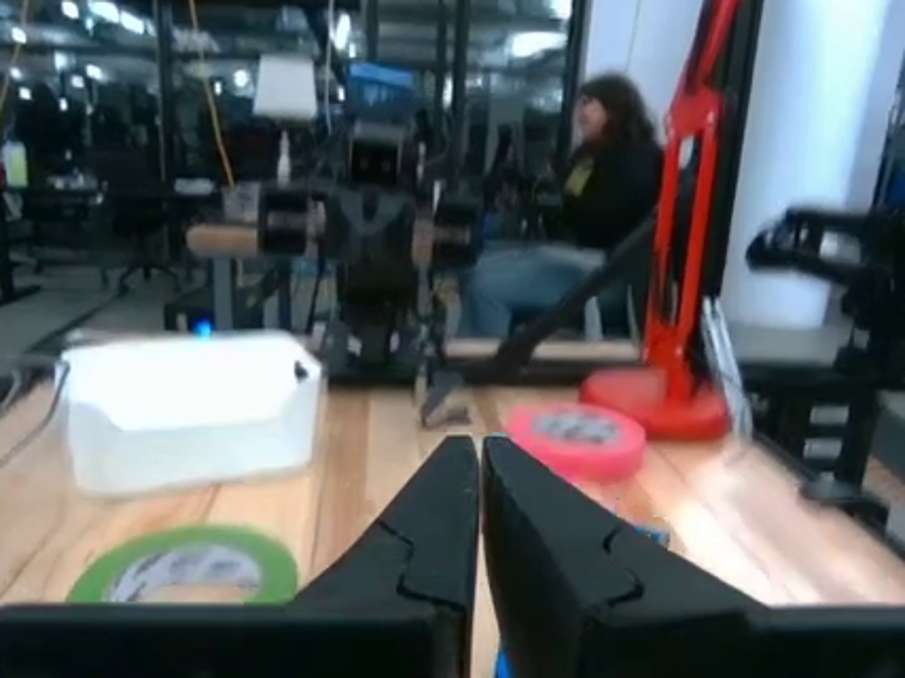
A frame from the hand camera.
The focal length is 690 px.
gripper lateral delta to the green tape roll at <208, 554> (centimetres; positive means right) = -13.6
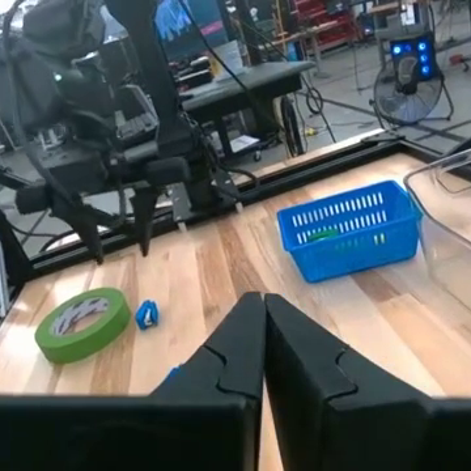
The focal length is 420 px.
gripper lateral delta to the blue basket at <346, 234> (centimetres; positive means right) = +12.3
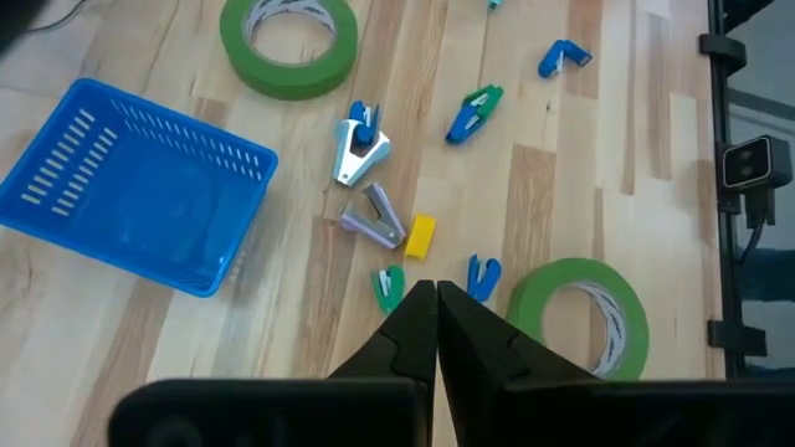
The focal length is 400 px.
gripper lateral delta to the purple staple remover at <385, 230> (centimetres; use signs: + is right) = -2.3
